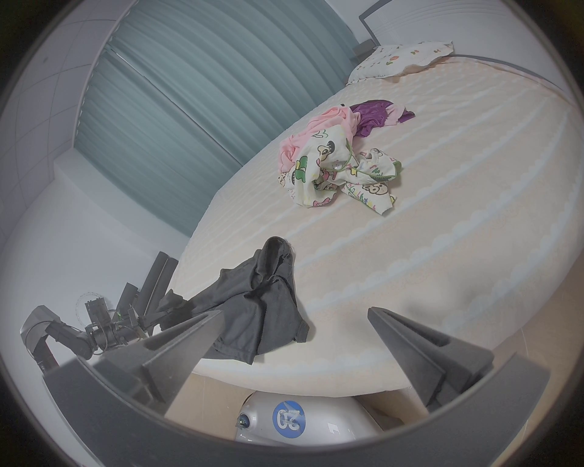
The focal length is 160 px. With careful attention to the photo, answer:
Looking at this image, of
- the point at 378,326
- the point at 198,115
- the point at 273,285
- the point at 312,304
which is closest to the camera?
the point at 378,326

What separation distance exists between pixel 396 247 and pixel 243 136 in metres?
1.707

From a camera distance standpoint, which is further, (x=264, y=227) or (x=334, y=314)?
(x=264, y=227)

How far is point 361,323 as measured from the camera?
146 millimetres

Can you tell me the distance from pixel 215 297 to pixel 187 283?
1.238 ft

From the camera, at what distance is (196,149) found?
143.4cm

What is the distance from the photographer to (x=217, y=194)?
141.2 cm

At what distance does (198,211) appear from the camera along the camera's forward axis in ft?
6.672

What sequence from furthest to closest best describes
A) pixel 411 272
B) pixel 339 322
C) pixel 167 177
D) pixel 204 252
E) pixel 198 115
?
pixel 167 177
pixel 198 115
pixel 204 252
pixel 339 322
pixel 411 272

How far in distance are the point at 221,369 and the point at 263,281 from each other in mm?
194

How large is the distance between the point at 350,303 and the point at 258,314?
13.8 cm

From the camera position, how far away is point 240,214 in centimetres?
58.4

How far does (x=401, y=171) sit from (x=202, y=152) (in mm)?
1877

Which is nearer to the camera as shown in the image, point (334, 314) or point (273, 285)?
point (334, 314)

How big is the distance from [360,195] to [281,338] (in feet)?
0.758

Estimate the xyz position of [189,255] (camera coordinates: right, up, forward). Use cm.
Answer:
(-59.2, -12.6, 81.1)

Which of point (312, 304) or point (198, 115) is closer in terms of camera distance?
point (312, 304)

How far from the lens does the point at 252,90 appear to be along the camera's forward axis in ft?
3.598

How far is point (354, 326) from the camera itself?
14.8 centimetres

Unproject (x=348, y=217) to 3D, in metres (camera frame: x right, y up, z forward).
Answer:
(0.091, 0.026, 0.242)

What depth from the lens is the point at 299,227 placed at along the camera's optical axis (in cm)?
31.0

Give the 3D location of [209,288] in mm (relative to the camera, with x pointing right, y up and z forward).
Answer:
(-222, -146, 384)

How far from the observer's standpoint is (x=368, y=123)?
338 millimetres
